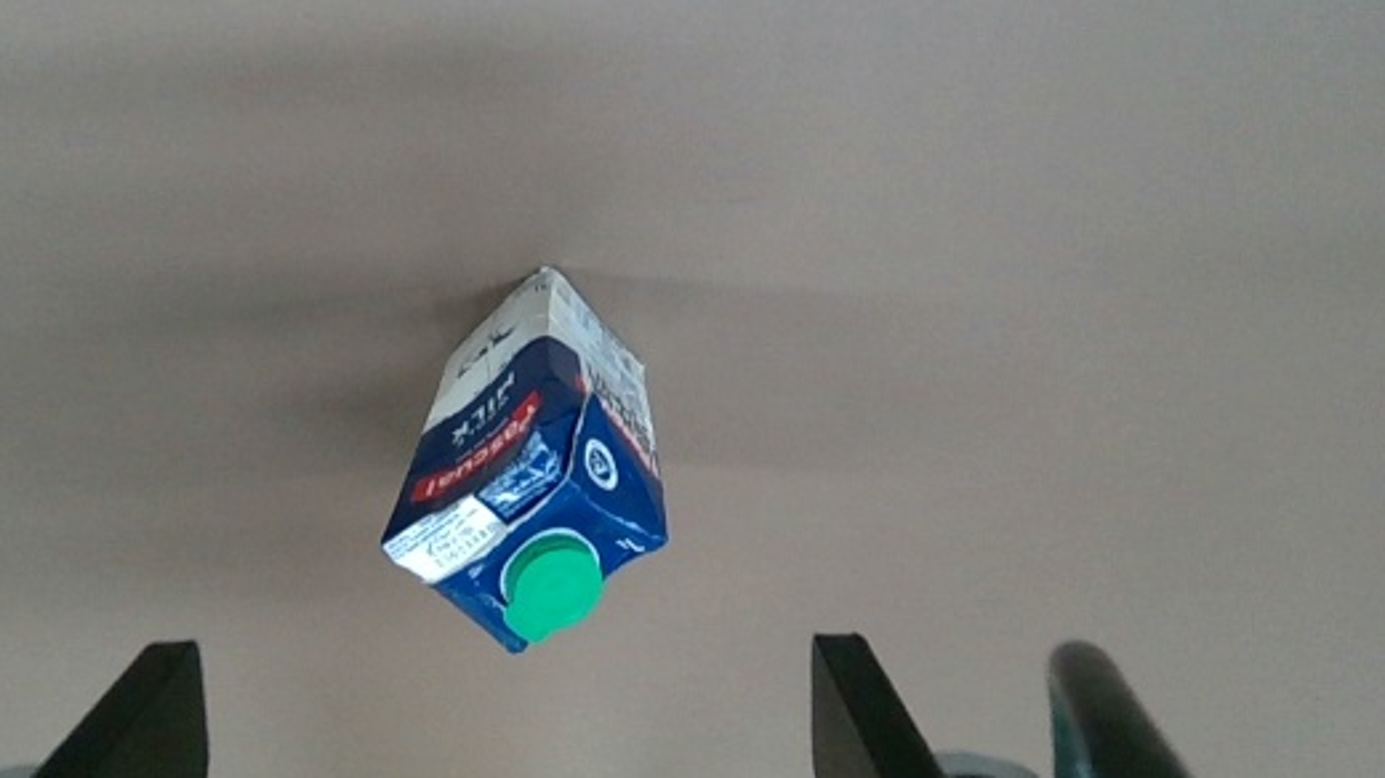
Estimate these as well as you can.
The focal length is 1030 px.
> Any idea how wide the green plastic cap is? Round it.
3 centimetres or so.
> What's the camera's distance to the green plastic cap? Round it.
The depth is 34 centimetres.
